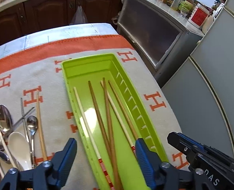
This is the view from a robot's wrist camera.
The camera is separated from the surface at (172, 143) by 14.9 centimeters.
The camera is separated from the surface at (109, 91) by 26.3 centimeters.
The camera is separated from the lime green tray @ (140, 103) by 21.6 centimeters.
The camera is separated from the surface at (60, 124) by 20.3 centimeters.
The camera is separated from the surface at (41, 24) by 67.0 centimeters.
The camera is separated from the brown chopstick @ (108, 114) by 22.9 centimeters.
